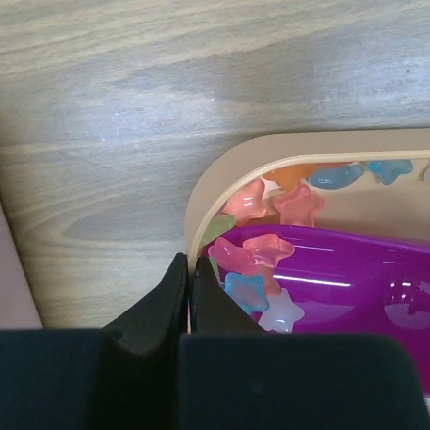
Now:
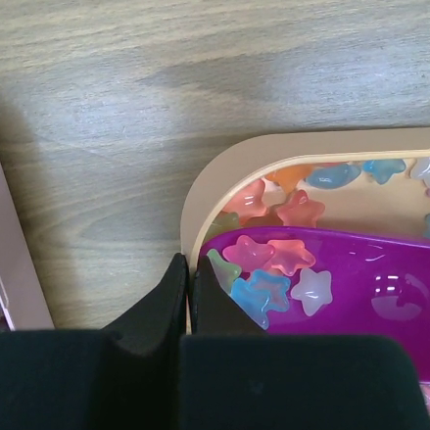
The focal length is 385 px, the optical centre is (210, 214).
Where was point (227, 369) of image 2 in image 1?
on the gripper
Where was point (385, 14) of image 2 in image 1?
[363, 7]
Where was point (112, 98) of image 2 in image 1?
[88, 101]
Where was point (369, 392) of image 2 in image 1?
on the gripper
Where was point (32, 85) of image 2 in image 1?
[15, 91]
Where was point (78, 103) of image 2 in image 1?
[57, 107]
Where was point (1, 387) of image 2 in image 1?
on the gripper
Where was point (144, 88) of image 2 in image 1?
[118, 91]
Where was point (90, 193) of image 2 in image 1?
[71, 193]
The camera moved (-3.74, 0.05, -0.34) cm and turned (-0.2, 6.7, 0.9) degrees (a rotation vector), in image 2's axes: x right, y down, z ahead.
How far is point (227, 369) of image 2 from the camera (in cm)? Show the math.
Same point in image 1: it moves with the camera, so can't triangulate
Estimated depth ~ 3.1 cm
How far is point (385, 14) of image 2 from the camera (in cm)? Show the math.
Same point in image 1: (363, 7)
Lens distortion: small
With the camera's turn undone = (363, 7) rotated by (0.2, -6.7, -0.9) degrees = (310, 11)
Shift in x = 310 - 385 = -75 px
Pixels from centre = 310 - 210 = 100 px
Depth = (focal length * move right - pixels from centre * move ahead) / shift = (385 * (-3.74) - 100 * (-0.34)) / (-75) = (-1439.9 - (-34)) / (-75) = -1405.9 / (-75) = 18.7 cm
